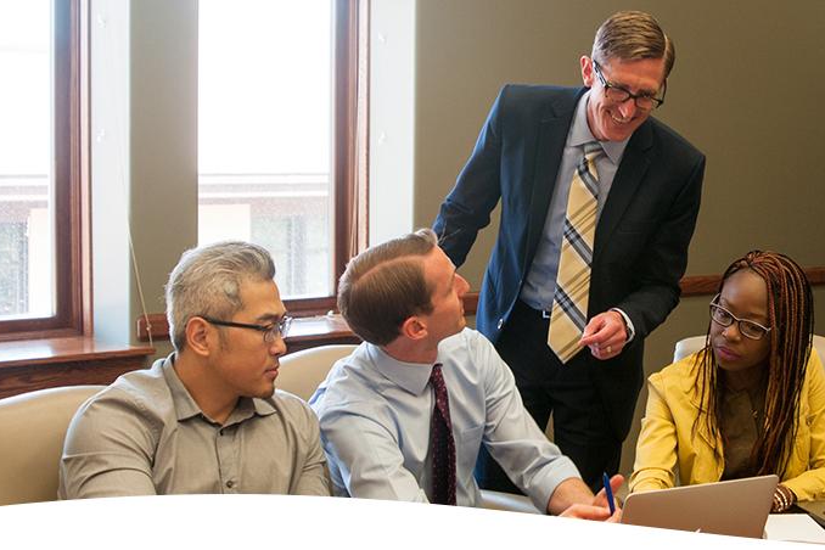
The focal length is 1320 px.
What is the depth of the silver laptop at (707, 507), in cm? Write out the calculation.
Edges: (622, 507), (771, 507)
True size ≈ 19.4 cm
Size in pixels = 771 − 622 = 149 px
Depth = focal length × true size ÷ size in pixels = 1320 × 19.4 ÷ 149 = 171.9 cm
